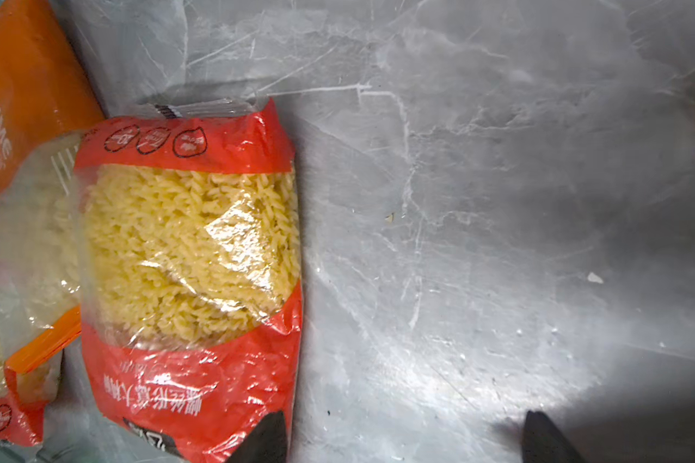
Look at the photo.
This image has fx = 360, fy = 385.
Operator: which closer to fingertip, the orange bag @ x=2, y=119 or the red short-pasta bag @ x=187, y=197
Robot: red short-pasta bag
